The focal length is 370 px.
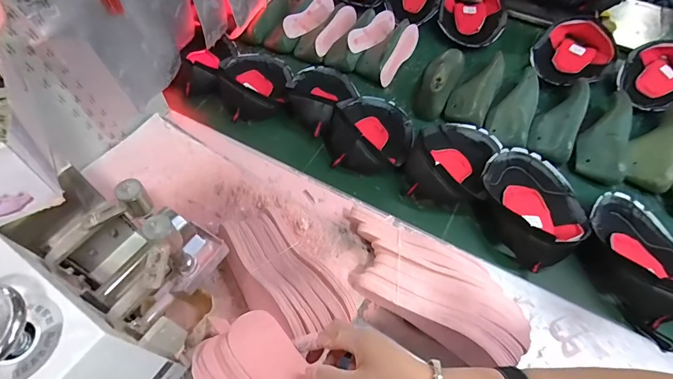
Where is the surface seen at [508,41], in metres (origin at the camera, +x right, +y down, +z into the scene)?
(0.473, -0.408, 1.016)

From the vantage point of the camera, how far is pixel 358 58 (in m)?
0.937

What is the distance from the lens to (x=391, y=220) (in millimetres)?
677

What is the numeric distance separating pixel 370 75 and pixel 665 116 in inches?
26.88

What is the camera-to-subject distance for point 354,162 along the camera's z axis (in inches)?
29.64

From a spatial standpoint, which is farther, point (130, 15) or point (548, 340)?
point (130, 15)

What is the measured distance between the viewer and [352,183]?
75.3 cm

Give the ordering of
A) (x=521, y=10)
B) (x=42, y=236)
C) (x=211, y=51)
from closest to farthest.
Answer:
(x=42, y=236) < (x=211, y=51) < (x=521, y=10)

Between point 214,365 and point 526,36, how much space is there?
1.110 m

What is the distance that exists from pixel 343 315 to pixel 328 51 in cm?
67.7

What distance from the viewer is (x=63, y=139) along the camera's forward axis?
62.8cm

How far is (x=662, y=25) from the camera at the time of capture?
1.084 meters

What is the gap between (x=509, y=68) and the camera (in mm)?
971

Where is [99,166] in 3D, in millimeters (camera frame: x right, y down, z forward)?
(-453, -43, 706)

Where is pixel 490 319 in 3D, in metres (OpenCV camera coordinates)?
(0.209, 0.176, 0.502)

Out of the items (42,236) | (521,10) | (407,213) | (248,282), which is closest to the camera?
(42,236)

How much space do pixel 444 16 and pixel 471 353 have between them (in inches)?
35.52

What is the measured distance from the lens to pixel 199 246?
50.1cm

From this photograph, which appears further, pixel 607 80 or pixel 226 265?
pixel 607 80

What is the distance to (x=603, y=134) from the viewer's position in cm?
79.1

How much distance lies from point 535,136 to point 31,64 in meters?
0.930

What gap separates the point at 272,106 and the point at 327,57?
22.7 centimetres
